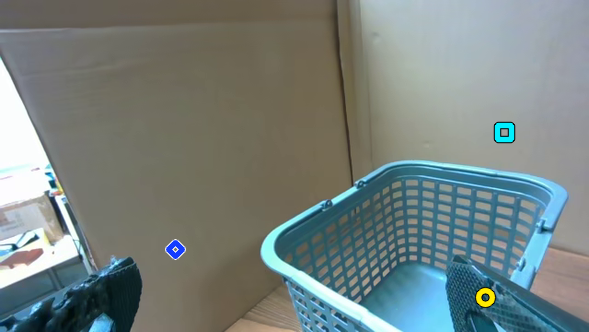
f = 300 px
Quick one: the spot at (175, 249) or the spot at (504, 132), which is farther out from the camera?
the spot at (504, 132)

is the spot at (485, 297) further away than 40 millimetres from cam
yes

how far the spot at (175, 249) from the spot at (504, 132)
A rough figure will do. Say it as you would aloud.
seven hundred eighty-two millimetres

